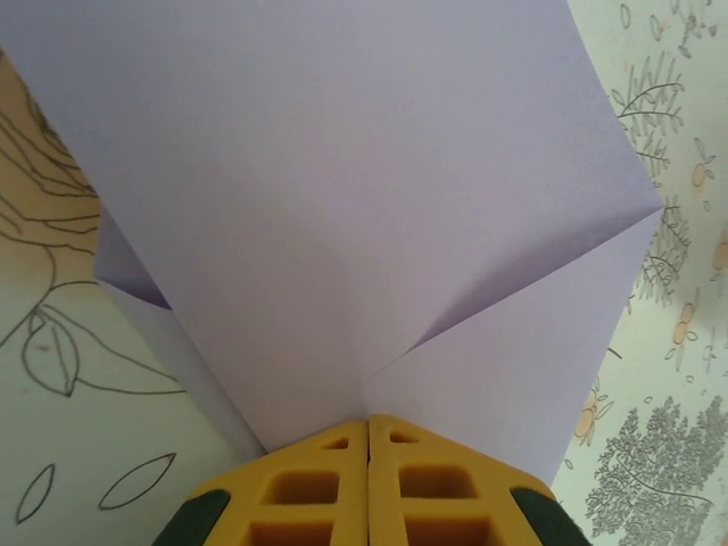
Operator: Can you tell me whether the surface at x=457, y=279 or the surface at x=663, y=425 is closer to the camera? Return JSON.
Robot: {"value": "surface at x=457, y=279"}
Operator: How much distance separates the camera from the surface at x=307, y=142 (centimeters)? Return JSON.
Robot: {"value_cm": 7.5}
Operator: Along the viewing direction, how far away is the surface at x=213, y=469 (centimeters)? Return JSON.
Robot: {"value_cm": 7.9}
Operator: Tell me how far into the scene the surface at x=620, y=521 sits, measured from the camera. (in centimeters) Return JSON.
Robot: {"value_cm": 17.2}
